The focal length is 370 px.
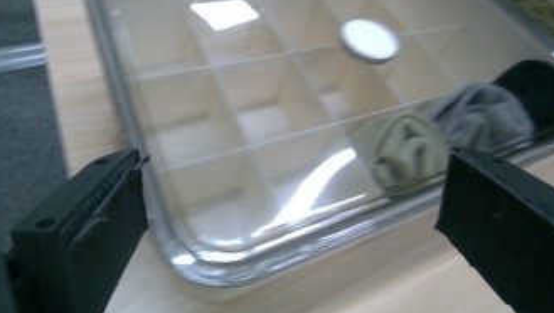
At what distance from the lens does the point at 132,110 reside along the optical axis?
0.515 feet

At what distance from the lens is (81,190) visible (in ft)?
0.231

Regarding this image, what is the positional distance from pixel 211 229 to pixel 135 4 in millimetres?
155

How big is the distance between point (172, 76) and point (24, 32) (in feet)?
3.846

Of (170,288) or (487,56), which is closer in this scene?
(170,288)

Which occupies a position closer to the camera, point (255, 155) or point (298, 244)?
point (298, 244)

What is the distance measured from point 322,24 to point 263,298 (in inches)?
8.51

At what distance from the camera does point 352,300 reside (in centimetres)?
21.6

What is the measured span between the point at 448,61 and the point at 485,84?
0.364ft

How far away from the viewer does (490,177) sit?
80 mm

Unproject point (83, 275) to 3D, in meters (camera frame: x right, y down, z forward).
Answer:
(-0.035, 0.021, 0.064)

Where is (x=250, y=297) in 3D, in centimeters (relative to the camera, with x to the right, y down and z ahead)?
(-1.5, 7.8, 20.4)

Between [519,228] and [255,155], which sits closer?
[519,228]

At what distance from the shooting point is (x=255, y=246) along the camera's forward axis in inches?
5.58

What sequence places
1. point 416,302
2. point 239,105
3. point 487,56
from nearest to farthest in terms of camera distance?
point 416,302 → point 239,105 → point 487,56

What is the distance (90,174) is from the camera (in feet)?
0.255

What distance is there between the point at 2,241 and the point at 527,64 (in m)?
0.955

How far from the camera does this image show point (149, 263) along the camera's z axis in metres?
0.202

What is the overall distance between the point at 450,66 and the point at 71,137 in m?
0.319

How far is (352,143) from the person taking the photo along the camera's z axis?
0.727 ft

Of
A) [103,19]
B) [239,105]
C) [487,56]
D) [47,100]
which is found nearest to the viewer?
[103,19]

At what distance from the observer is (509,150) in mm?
209

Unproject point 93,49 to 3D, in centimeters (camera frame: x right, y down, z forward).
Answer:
(-14.5, -8.5, 27.6)
